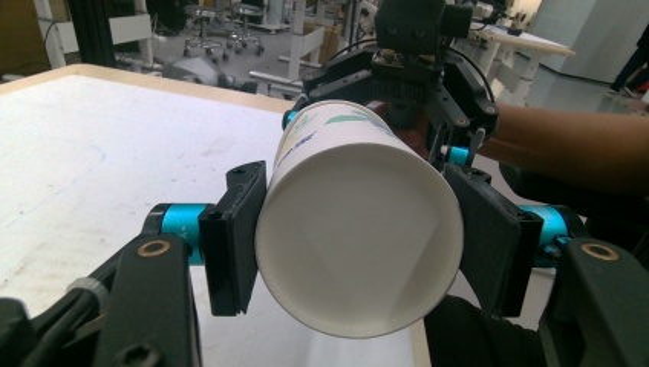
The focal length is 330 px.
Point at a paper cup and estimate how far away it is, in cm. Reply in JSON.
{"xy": [358, 225], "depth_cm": 8.2}
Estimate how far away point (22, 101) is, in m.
0.413
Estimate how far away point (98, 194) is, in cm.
28.9
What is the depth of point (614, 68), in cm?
438.8
